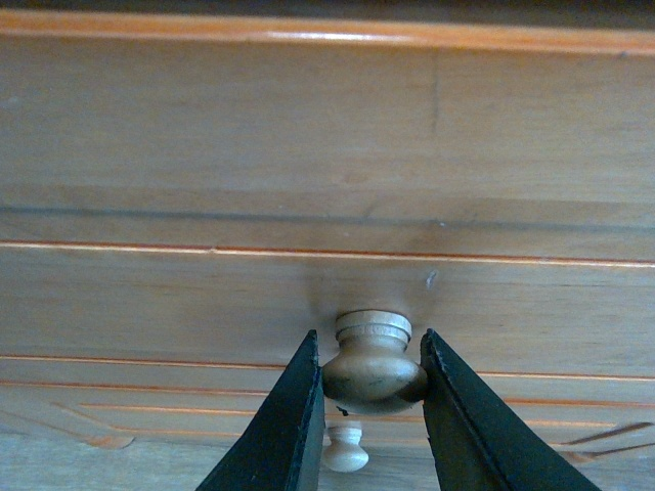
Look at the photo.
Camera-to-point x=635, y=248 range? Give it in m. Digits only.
0.067
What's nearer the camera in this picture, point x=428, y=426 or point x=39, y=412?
point x=428, y=426
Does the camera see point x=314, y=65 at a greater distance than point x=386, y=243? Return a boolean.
False
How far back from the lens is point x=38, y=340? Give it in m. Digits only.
0.108
